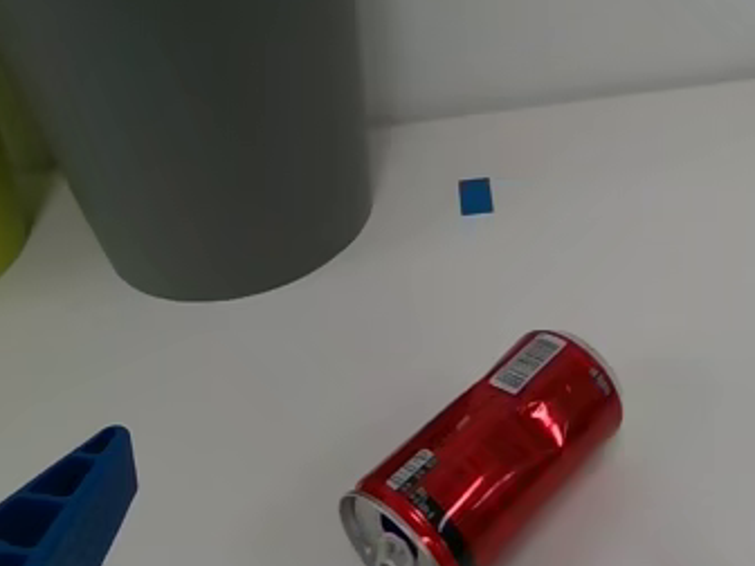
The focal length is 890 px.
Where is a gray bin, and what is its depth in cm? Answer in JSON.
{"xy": [183, 10], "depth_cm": 36.7}
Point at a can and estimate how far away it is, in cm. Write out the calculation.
Position in the image: (434, 517)
Opposite edges: (436, 415), (534, 514)
Size in the image = sqrt((534 - 436)**2 + (514 - 415)**2) = 139 px
Physical size ~ 4.8 cm
Depth = focal length * physical size / size in the image = 890 * 4.8 / 139 = 30.7 cm
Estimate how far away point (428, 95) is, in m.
0.607
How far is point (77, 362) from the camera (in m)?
0.433
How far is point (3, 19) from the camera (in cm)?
37.3
